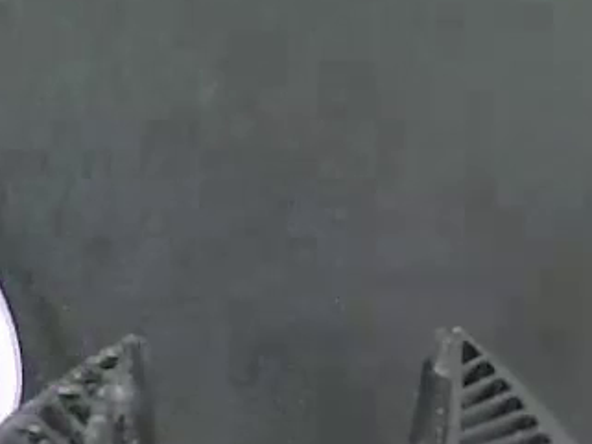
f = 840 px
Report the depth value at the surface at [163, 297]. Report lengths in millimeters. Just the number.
214
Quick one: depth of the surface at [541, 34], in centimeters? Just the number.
27.1
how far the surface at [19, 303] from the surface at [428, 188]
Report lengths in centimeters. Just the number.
11.9
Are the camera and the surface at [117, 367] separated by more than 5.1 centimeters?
Yep
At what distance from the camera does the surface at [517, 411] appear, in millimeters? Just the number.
114
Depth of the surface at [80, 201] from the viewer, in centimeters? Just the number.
21.3
